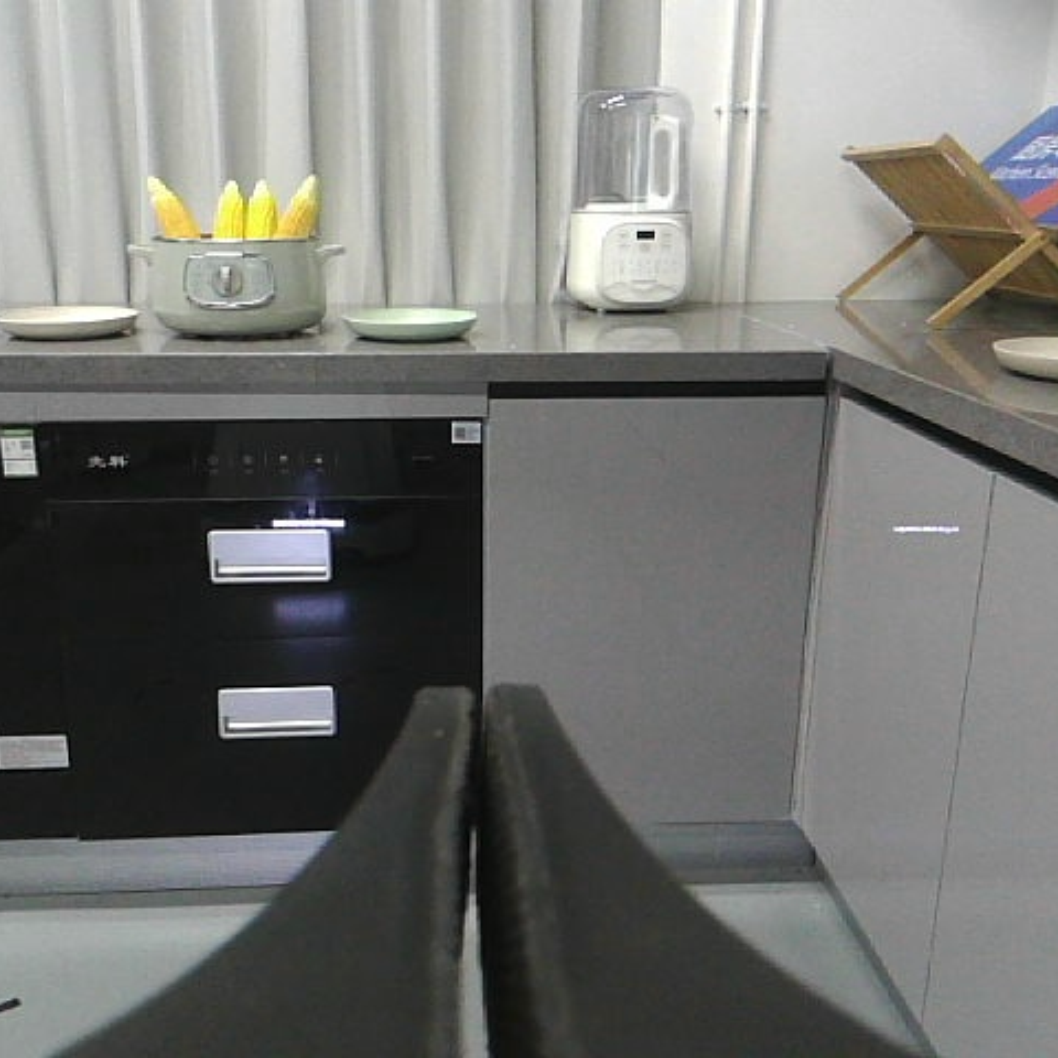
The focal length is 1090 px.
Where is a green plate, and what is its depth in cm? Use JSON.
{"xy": [406, 322], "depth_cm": 152.0}
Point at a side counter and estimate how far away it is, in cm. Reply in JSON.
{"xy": [946, 386], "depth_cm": 116.2}
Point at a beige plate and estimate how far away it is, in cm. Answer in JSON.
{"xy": [62, 322], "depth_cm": 148.6}
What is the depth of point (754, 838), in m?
1.673
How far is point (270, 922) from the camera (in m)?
0.073
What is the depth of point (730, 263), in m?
2.027
